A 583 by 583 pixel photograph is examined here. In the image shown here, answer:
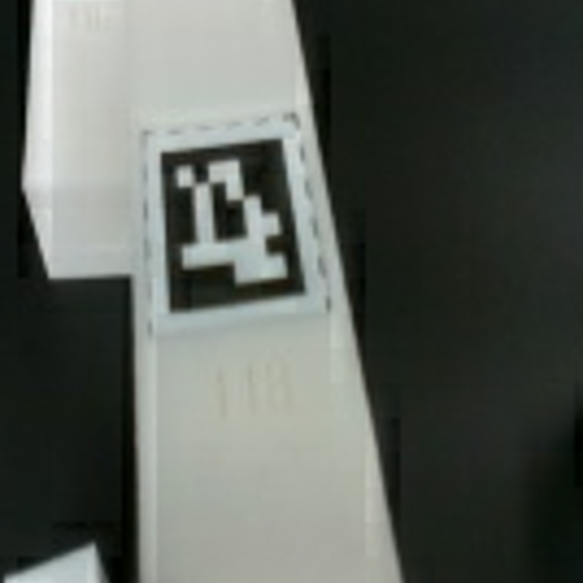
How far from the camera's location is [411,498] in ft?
0.645

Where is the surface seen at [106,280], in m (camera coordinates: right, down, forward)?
(-0.056, -0.002, 0.203)

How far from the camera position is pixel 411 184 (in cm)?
22.1

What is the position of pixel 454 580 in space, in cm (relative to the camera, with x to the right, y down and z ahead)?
(4.4, 4.5, 19.2)

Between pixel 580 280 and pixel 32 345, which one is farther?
pixel 580 280

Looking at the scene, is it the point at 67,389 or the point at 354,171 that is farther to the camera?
the point at 354,171

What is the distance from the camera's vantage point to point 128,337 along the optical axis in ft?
0.654

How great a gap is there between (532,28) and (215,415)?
184 millimetres

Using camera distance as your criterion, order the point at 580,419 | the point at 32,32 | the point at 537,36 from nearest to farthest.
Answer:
the point at 32,32 < the point at 580,419 < the point at 537,36

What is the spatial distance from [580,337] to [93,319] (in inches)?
5.71

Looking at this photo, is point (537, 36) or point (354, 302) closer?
point (354, 302)

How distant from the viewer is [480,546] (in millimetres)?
195

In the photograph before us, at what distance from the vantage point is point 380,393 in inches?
7.99

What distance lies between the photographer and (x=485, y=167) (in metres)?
0.225

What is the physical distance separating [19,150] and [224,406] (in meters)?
0.145

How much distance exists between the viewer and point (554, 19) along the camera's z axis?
242mm

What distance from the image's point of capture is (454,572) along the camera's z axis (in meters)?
0.193

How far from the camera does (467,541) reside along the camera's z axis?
0.640ft

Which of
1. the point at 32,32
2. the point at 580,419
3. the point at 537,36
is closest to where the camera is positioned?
the point at 32,32

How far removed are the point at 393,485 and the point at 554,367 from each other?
5.3cm

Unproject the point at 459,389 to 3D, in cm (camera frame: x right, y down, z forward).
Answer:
(4.9, 1.6, 20.6)

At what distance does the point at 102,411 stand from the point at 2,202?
5.1 centimetres
